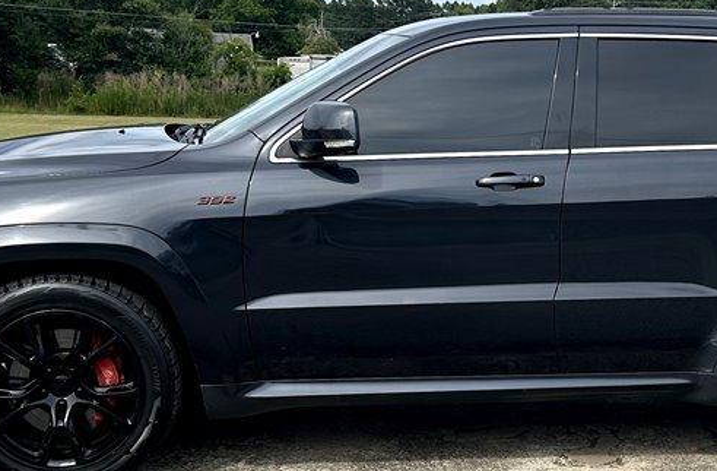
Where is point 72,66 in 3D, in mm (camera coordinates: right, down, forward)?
(-16694, -9946, 66793)

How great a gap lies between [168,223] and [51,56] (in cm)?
6412

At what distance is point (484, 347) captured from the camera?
13.6 feet

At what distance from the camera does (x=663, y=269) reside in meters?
4.12

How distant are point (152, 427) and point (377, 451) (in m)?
0.95

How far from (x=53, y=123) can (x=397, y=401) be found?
33.6m

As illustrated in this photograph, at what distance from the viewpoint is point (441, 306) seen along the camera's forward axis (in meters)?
4.10

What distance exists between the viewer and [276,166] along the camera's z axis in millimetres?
4142

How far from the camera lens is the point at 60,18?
213 ft

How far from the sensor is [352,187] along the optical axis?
4088mm

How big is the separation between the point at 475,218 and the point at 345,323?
616mm

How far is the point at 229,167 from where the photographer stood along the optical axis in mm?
4149

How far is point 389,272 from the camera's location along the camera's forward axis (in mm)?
4095

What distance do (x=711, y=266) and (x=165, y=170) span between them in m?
2.08

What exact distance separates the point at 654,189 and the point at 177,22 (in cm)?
6702

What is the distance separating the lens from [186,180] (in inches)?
163

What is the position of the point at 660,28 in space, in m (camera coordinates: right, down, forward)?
(1.21, -0.83, 4.31)

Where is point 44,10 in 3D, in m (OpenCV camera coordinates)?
(-17.22, -12.41, 62.84)
